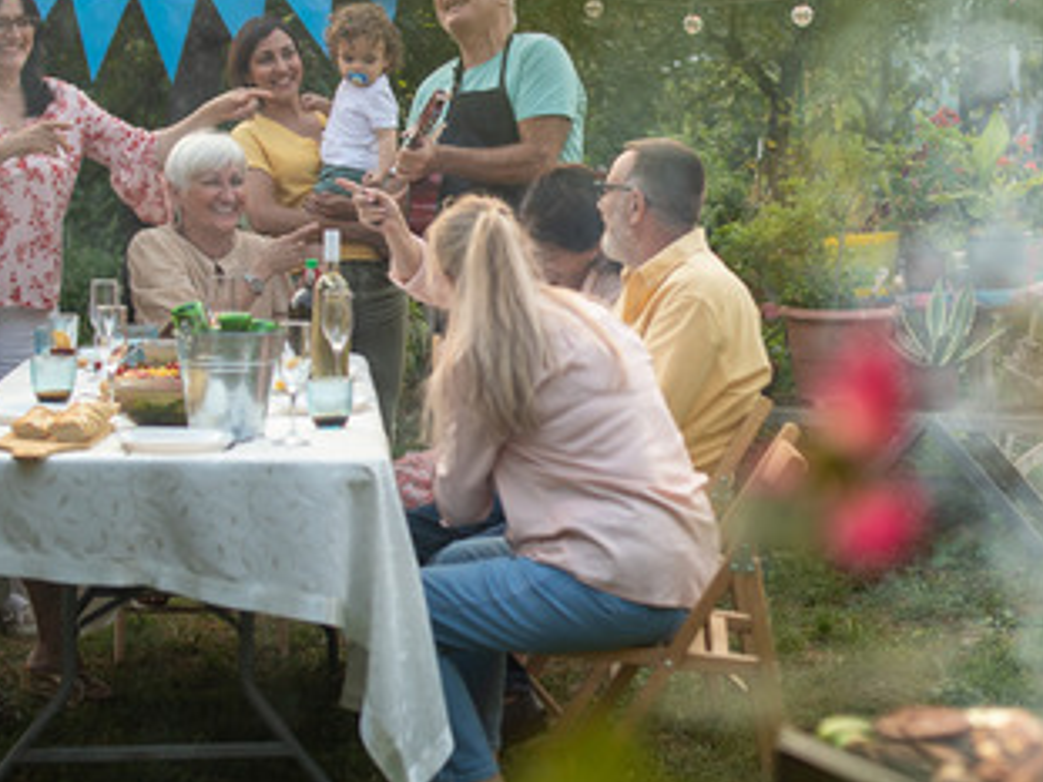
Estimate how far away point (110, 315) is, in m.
4.906
